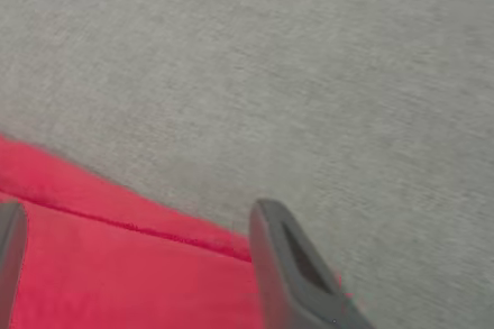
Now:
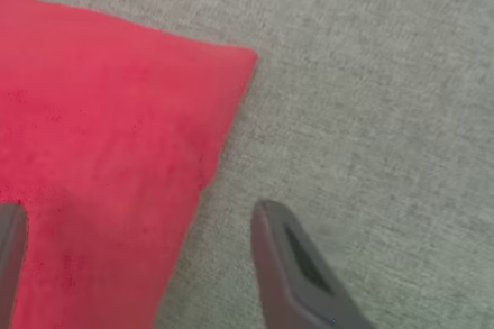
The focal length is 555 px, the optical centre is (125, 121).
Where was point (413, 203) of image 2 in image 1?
out of view
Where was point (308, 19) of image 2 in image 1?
[377, 240]
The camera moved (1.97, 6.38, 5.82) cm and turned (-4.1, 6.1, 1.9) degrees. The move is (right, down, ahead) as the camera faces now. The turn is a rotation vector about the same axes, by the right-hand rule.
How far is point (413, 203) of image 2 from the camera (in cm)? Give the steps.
Same point in image 1: out of view, so can't triangulate
Depth ~ 15.5 cm
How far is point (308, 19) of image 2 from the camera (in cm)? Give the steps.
Same point in image 1: (377, 240)
Lens distortion: small
Corrected for the turn = (377, 240) rotated by (4.1, -6.1, -1.9) degrees = (309, 188)
Parallax in y = 188 - 19 = 169 px
Pixels from centre = 188 - 121 = 67 px
Depth = (focal length * move down - pixels from centre * move ahead) / parallax = (555 * 6.38 - 67 * 5.82) / 169 = (3540.9 - 389.94) / 169 = 3150.96 / 169 = 18.6 cm
